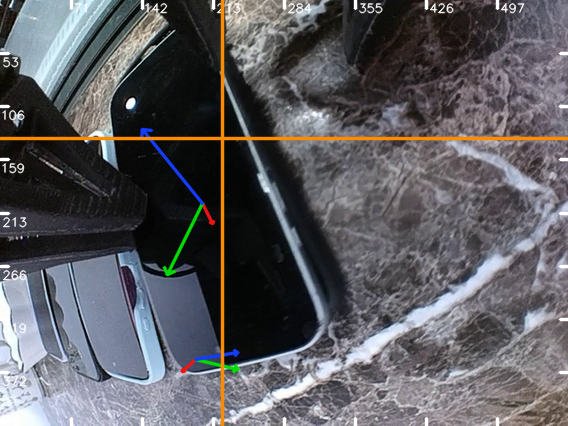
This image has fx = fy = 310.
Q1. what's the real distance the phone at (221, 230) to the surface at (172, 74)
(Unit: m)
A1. 0.074

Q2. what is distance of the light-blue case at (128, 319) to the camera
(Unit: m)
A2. 0.140

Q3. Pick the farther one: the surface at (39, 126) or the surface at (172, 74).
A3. surface at (172, 74)

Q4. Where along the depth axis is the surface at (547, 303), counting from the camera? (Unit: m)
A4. 0.070

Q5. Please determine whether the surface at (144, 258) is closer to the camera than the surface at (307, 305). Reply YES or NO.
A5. NO

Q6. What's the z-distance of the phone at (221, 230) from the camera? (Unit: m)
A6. 0.104

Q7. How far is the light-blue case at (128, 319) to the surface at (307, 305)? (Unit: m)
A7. 0.108

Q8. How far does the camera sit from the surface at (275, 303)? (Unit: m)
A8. 0.097

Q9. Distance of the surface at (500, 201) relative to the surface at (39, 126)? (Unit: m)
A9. 0.156

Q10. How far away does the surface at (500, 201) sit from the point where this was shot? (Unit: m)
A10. 0.077

